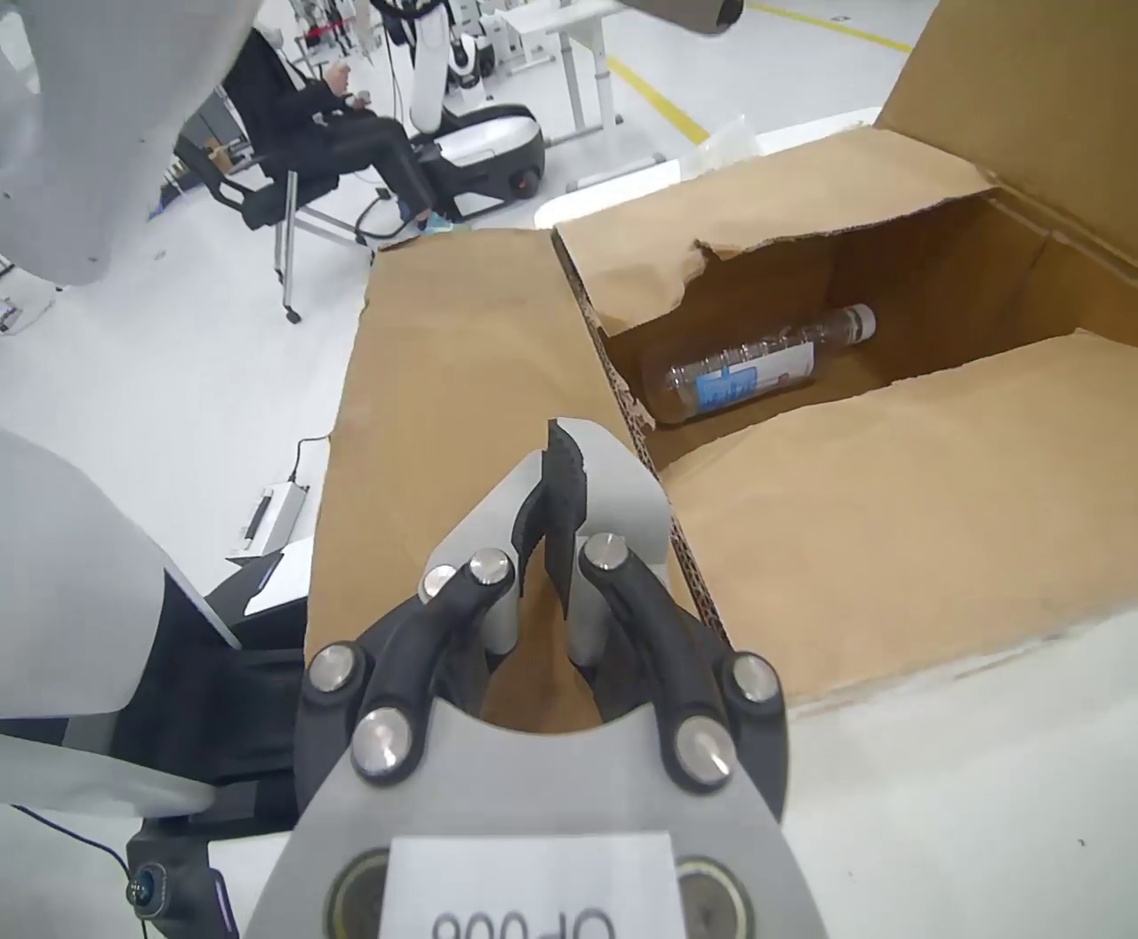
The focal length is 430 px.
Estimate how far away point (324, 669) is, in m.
0.068
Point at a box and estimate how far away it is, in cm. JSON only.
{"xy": [942, 500], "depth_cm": 12.8}
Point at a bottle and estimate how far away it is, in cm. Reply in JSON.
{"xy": [765, 366], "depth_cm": 32.7}
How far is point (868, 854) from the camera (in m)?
0.190
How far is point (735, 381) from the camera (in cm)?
33.0
